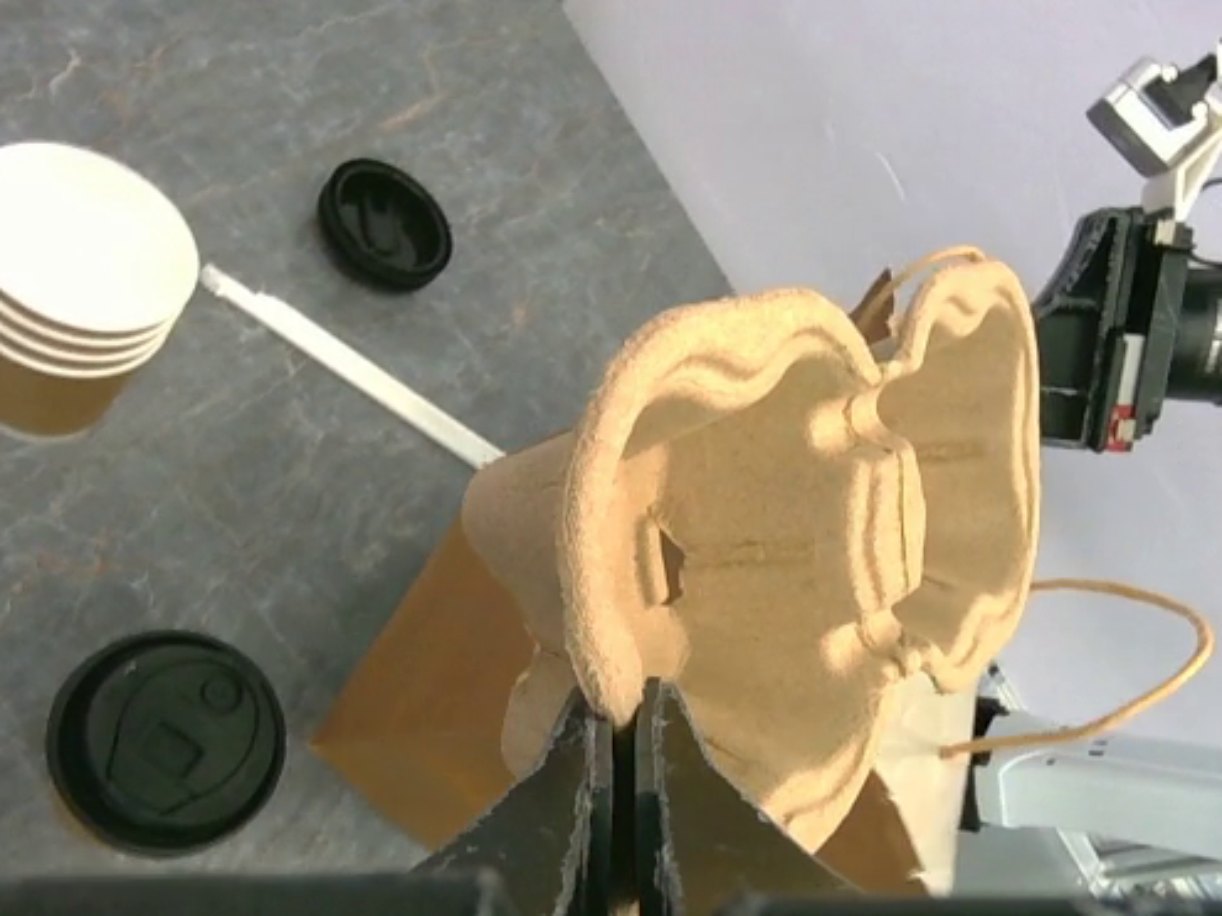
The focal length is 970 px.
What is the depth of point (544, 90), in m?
0.846
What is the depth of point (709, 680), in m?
0.202
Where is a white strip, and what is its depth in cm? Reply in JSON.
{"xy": [265, 307], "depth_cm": 58.9}
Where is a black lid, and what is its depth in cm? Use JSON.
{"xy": [166, 727], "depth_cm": 37.1}
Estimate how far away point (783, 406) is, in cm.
18.4
